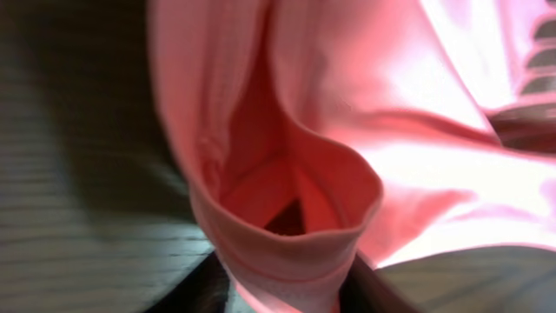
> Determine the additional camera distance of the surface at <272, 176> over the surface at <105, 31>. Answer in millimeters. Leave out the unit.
27
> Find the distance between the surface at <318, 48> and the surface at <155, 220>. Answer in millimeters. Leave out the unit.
78
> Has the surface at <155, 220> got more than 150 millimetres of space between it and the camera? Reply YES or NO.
NO.
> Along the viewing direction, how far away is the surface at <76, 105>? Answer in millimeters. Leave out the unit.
76
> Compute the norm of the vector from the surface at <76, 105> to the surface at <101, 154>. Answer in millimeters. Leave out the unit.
15
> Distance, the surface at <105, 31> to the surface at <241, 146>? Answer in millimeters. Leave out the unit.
47
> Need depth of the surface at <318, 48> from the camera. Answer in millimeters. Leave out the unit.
87
